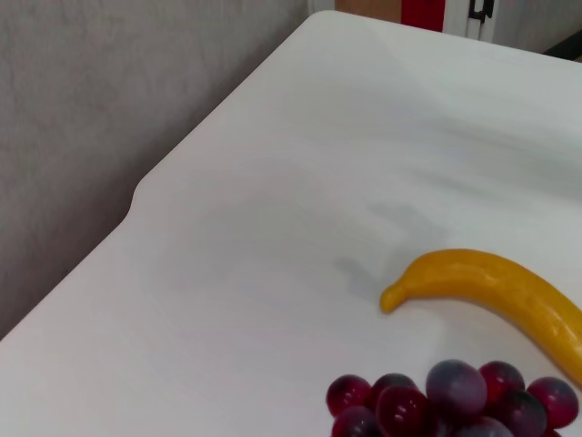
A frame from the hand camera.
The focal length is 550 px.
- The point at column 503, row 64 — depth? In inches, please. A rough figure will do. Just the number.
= 26
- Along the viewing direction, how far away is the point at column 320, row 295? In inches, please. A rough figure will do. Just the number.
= 19
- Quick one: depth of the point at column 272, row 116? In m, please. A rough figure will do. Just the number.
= 0.64
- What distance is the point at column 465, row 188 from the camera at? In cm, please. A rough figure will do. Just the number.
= 54
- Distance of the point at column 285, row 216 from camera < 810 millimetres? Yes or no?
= Yes
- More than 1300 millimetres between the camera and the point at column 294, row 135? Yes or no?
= No
